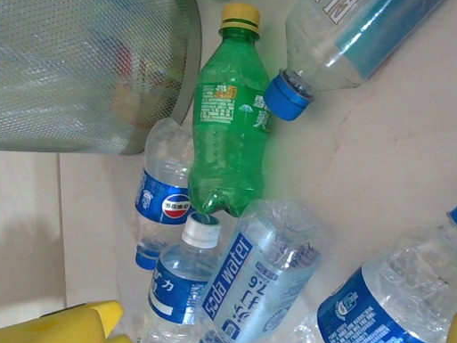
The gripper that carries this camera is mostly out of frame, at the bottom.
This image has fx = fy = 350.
Report the green bottle's offset above or below the gripper's aim line in the gripper frame.
Approximately 1.6 cm up.
Estimate the left/right move needed to align the gripper with the green bottle.
Best guess: 3.1 cm to the left.
Vertically, in the tool's frame, how far is it from the tool tip's line to the yellow cap at pixel (240,15)?
8.1 cm up relative to the gripper axis.
